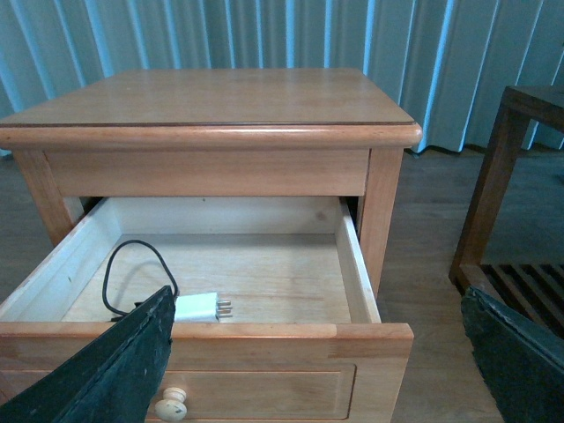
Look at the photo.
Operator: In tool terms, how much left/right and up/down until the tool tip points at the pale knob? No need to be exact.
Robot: Left by 10 centimeters, down by 20 centimeters
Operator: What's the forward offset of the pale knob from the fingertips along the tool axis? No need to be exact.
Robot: 8 centimeters
